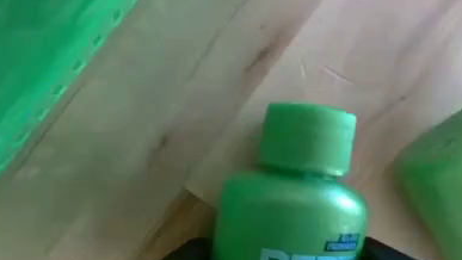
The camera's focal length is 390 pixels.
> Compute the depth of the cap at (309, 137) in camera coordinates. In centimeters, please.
Approximately 8.5 cm
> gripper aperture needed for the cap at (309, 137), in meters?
Approximately 0.015 m
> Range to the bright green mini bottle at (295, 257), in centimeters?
Approximately 8.2 cm
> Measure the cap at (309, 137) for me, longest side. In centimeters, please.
Approximately 2.1 cm
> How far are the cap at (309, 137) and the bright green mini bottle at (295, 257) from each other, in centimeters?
Approximately 2.6 cm
